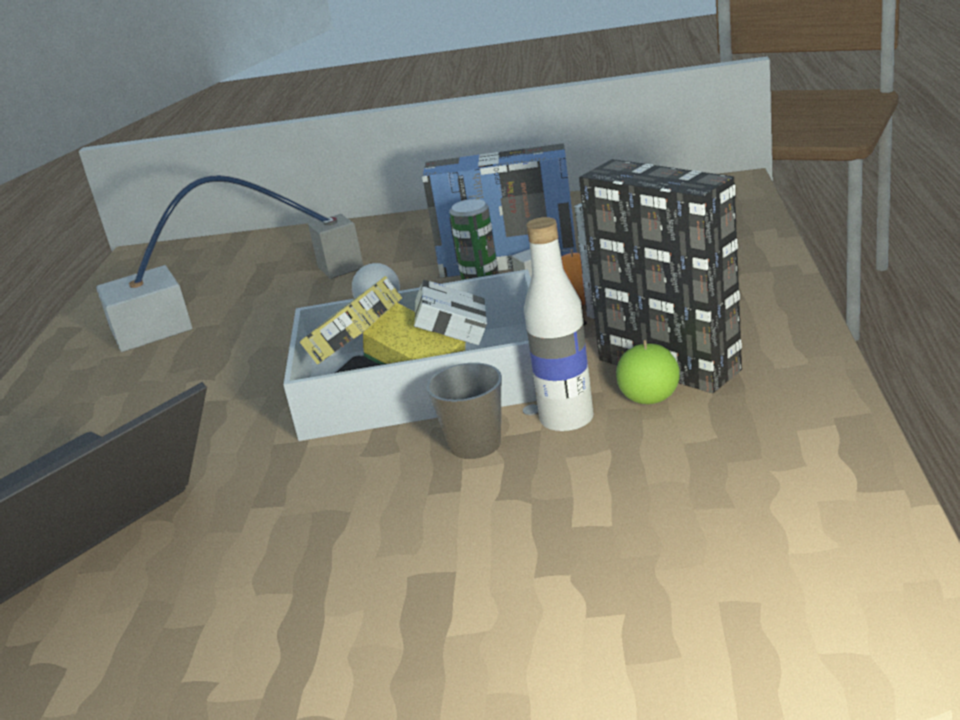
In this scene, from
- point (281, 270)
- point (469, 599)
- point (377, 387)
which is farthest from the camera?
point (281, 270)

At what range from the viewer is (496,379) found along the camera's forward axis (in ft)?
3.872

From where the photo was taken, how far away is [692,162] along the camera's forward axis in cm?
181.1

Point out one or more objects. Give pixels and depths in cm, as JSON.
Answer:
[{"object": "box", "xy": [508, 196], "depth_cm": 154.8}]

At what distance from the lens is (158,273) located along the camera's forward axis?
62.79 inches

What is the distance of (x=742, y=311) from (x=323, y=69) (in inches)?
186.50

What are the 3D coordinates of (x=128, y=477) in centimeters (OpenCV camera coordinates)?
(-34.5, 11.5, 108.3)

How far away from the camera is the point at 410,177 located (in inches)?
72.81

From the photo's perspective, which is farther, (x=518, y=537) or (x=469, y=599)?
(x=518, y=537)

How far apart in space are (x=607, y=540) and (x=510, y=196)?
2.163 feet

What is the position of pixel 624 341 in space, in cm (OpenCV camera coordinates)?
(16.8, -2.1, 128.1)

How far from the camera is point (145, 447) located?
1062mm

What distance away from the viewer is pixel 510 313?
1428 millimetres

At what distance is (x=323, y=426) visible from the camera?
4.134 ft

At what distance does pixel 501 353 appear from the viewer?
1.234m

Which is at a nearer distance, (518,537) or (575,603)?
(575,603)

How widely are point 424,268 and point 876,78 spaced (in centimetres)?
316.1

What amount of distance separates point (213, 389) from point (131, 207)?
634 mm
